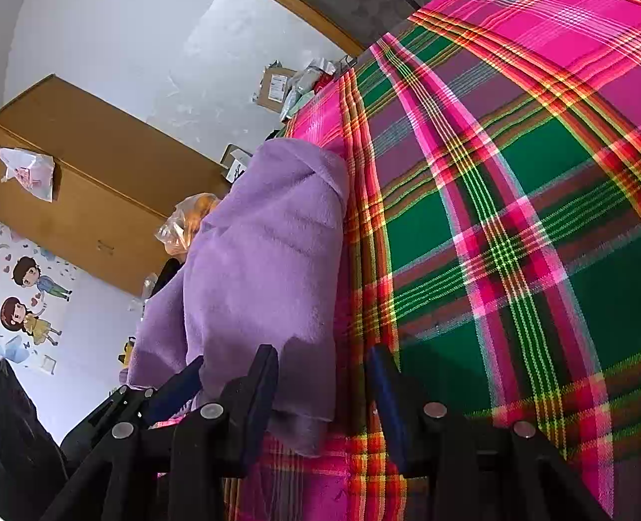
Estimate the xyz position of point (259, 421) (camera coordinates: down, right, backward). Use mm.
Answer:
(48, -18, -81)

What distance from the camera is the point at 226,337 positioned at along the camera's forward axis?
6.35 inches

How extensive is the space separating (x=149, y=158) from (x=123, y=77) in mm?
538

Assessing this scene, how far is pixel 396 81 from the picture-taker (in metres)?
0.241

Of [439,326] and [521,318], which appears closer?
[521,318]

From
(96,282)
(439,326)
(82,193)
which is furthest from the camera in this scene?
(96,282)

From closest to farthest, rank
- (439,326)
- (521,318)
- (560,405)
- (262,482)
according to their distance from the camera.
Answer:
1. (560,405)
2. (521,318)
3. (439,326)
4. (262,482)

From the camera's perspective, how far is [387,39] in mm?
326

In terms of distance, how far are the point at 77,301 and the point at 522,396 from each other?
208.0cm

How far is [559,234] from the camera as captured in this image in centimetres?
8.4

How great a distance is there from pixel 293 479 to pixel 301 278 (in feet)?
0.354

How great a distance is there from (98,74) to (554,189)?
197.2 centimetres

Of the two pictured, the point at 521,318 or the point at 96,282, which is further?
the point at 96,282

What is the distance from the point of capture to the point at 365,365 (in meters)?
0.133

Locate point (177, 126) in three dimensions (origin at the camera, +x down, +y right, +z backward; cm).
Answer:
(-75.9, -80.4, -147.2)

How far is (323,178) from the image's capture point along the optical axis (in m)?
0.189

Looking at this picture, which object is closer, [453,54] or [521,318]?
[521,318]

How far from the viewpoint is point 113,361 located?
56.08 inches

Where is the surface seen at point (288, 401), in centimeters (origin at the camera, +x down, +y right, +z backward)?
(6.1, -1.4, -12.3)

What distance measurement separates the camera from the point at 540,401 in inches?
2.65

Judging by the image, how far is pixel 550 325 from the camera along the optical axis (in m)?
0.076

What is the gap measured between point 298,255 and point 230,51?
4.889 feet

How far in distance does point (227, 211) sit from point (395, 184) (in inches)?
4.72
